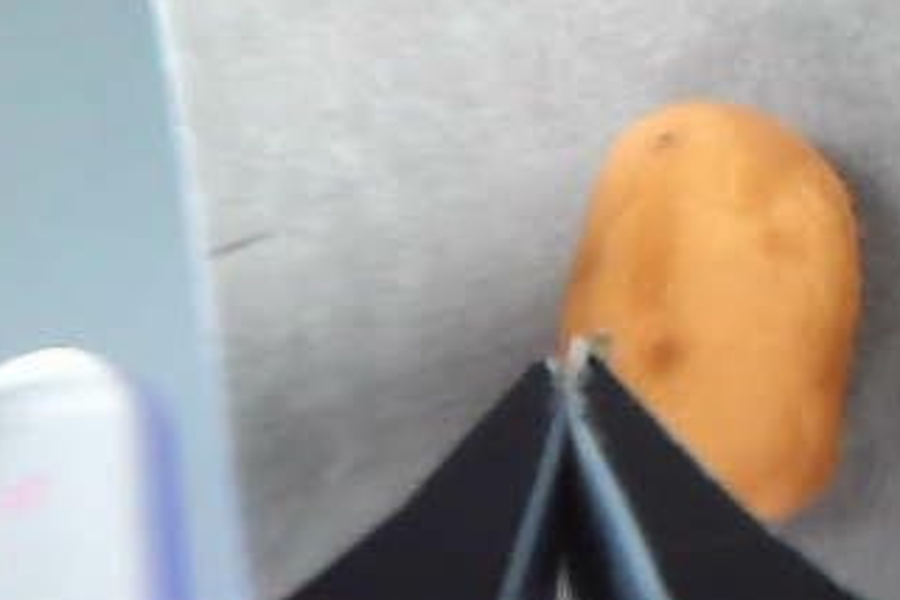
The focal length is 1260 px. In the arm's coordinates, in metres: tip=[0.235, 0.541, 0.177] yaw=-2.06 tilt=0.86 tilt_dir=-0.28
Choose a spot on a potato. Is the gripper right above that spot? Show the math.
Potato: pixel (721, 295)
Spot straight below the gripper: (740, 587)
Gap right in the image: about 0.006 m
Gap up in the image: about 0.045 m
Image right, in the arm's axes = (cos(yaw), sin(yaw)) = (cos(-2.06), sin(-2.06)) = (-0.470, -0.883)
Image up, in the arm's axes = (-sin(yaw), cos(yaw)) = (0.883, -0.470)
Move = gap right * image right + gap up * image up = 0.006 * (-0.470, -0.883) + 0.045 * (0.883, -0.470) = (0.037, -0.026) m
Target = tip + move = (0.235, 0.541) + (0.037, -0.026) = (0.272, 0.515) m
Distance to move = sqrt(0.037^2 + (-0.026)^2) = 0.045 m
Lined up (within 0.02 m)? 0.045 >= 0.02, so no
